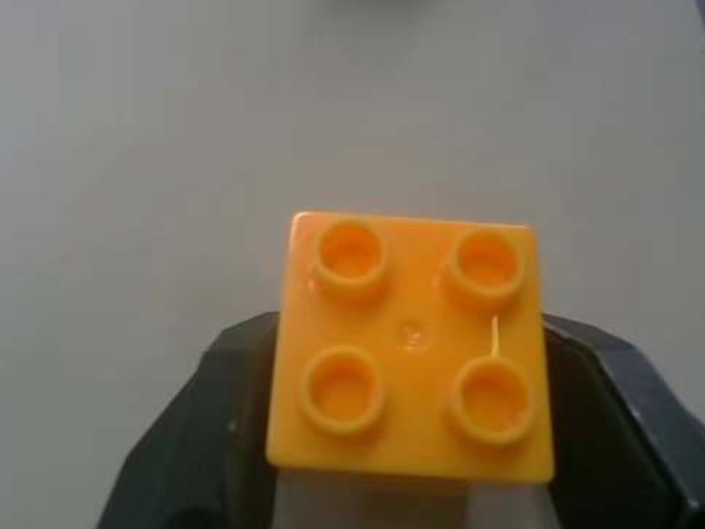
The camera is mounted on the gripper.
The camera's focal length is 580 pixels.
Question: Quick one: depth of the spot at pixel 267,338? A rough figure will do. Spell it out.
Answer: Four inches.

Question: What distance is there between the spot at pixel 267,338 and the spot at pixel 548,325? A rough figure will do. Spell it out.
Answer: Two inches.

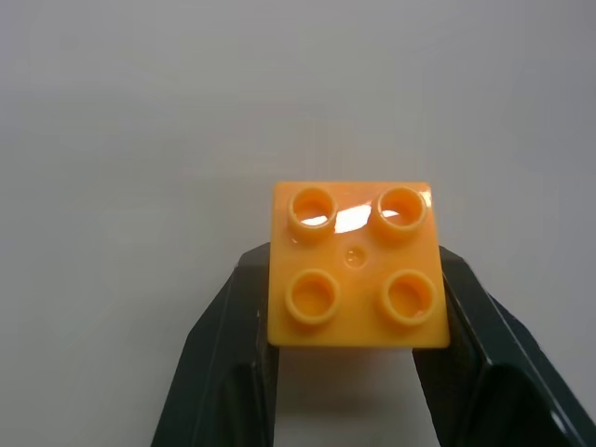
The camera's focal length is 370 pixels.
Question: Quick one: depth of the spot at pixel 459,308? A rough figure will do. Spell it out.
Answer: Three inches.

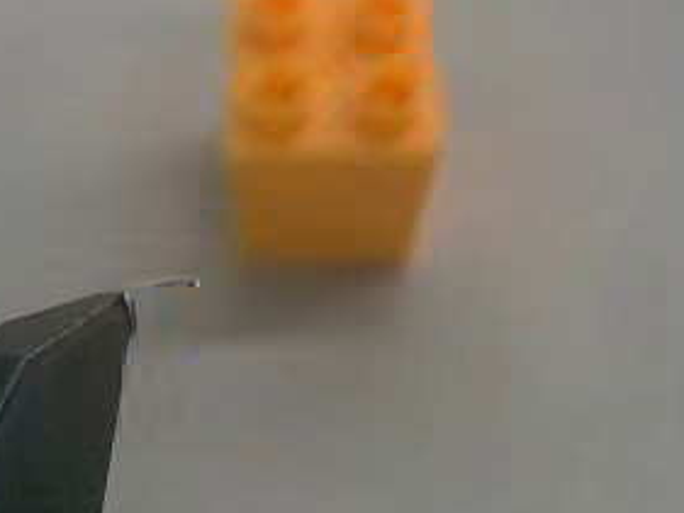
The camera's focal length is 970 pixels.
Question: Quick one: depth of the spot at pixel 239,86? A rough figure will do. Spell it out.
Answer: Six inches.

